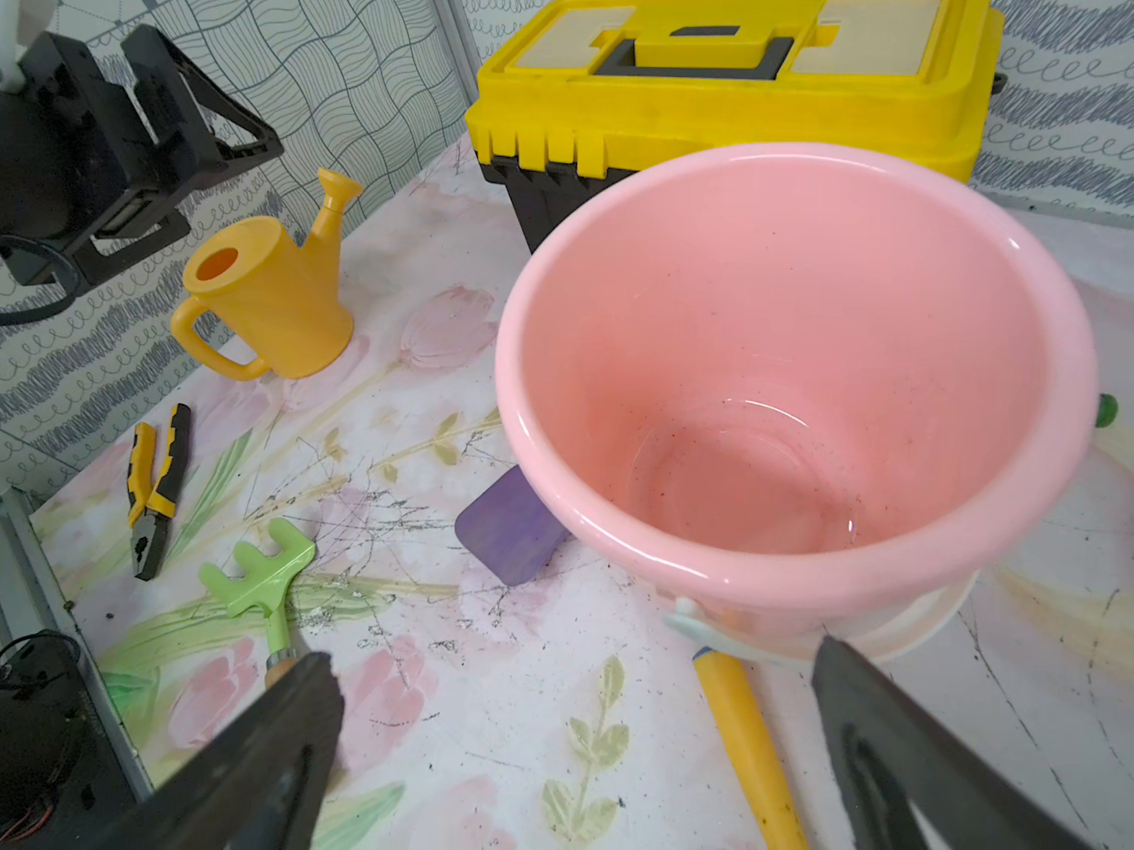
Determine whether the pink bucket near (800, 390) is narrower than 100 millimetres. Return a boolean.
False
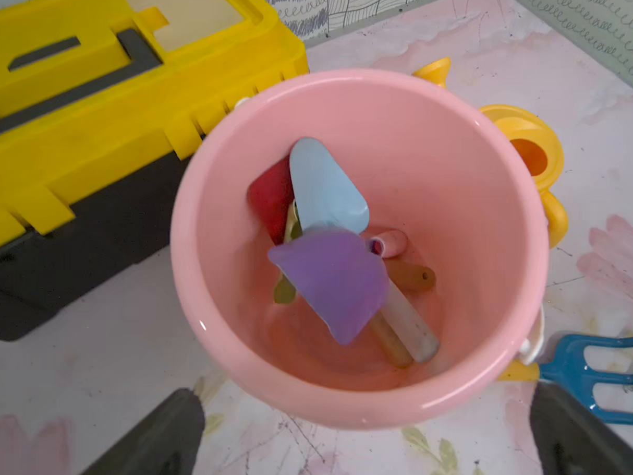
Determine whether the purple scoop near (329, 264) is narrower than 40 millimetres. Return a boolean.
False
